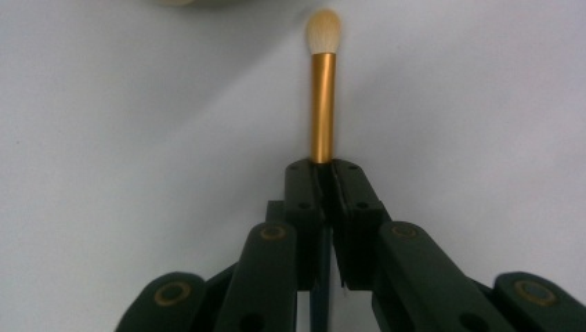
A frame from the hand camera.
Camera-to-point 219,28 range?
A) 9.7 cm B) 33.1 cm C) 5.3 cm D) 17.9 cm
A
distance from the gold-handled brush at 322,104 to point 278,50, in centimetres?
2.5 cm
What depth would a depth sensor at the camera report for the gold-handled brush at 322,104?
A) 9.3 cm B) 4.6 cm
A
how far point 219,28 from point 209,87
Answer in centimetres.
1.9 cm
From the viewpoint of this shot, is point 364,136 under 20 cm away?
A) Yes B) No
A
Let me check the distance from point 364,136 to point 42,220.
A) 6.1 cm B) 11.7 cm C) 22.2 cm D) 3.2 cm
B
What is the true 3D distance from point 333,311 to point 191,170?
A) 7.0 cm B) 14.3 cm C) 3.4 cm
A
